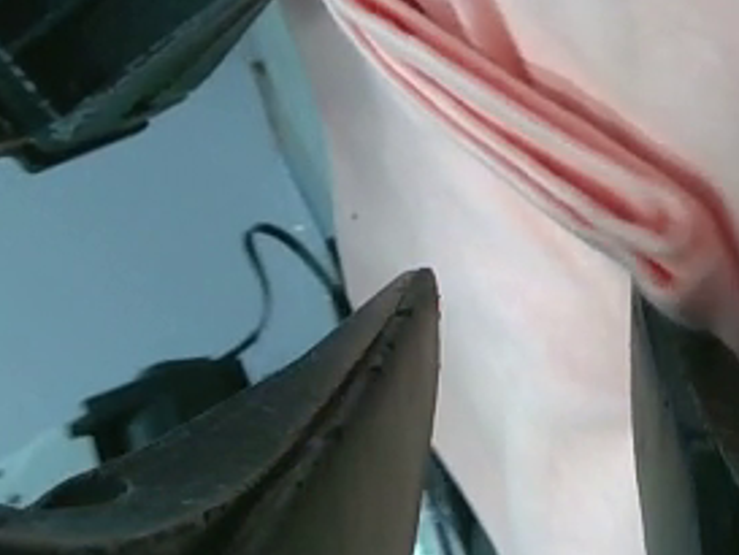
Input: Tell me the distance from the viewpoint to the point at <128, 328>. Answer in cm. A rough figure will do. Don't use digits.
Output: Eighty-eight centimetres
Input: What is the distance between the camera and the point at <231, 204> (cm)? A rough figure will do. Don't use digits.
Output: Eighty-five centimetres
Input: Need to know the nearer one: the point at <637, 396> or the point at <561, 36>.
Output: The point at <561, 36>
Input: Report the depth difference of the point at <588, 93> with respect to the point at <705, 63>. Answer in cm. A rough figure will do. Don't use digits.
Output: Two centimetres
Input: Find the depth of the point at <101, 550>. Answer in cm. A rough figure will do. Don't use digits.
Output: Five centimetres
